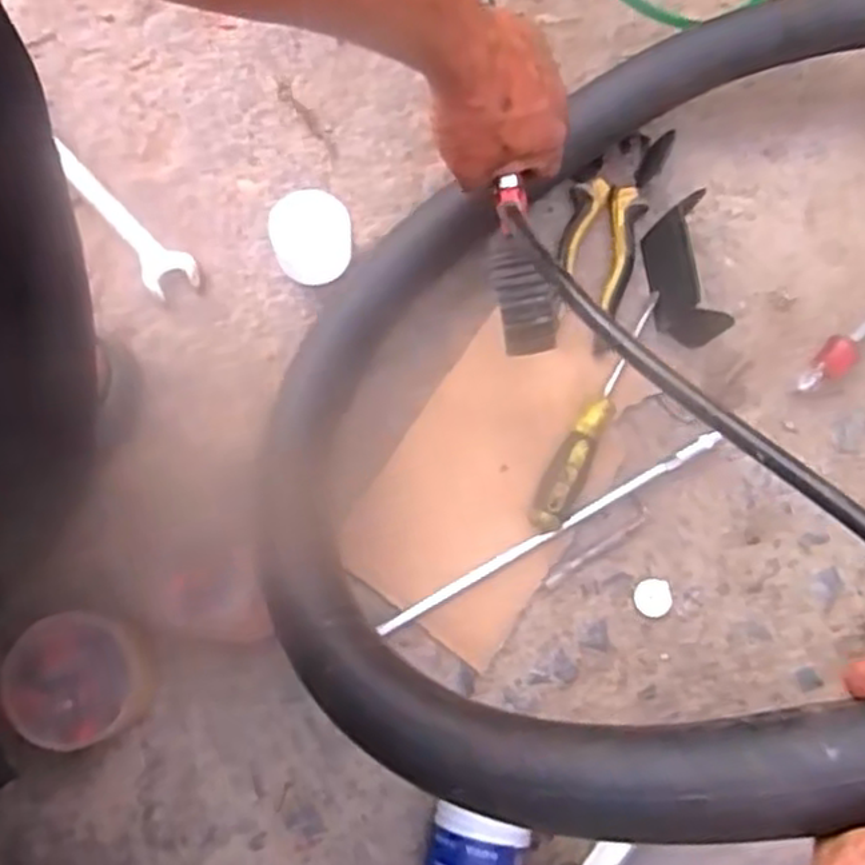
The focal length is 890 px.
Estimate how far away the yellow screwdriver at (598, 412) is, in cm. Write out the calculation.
Edges: (648, 297), (552, 532)
True span across the view ≈ 18.1 cm
Apparent span = √((648 - 552)² + (532 - 297)²) = 254 px
Depth = focal length · true span / apparent span = 890 · 18.1 / 254 = 63.4 cm
